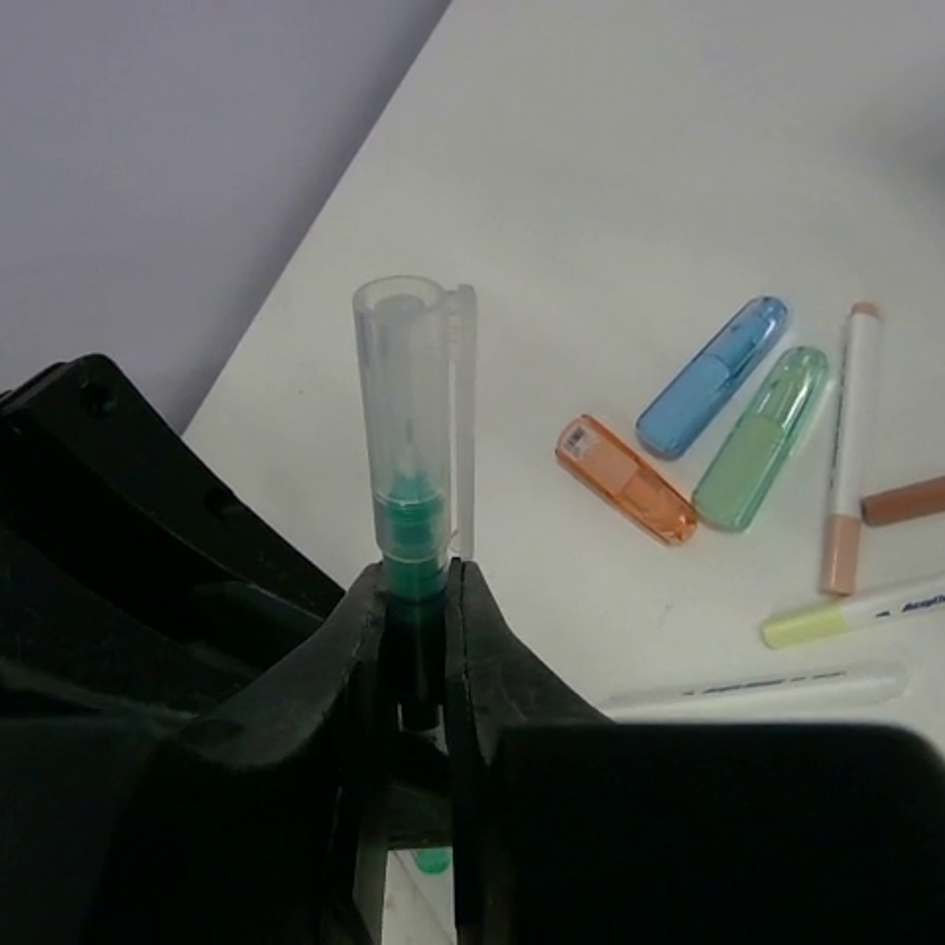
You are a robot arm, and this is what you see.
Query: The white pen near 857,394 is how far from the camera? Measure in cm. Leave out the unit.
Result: 31.4
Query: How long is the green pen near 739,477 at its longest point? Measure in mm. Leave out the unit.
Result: 86
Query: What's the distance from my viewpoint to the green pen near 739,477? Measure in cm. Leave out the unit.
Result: 33.1
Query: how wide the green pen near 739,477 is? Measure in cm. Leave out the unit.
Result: 2.5
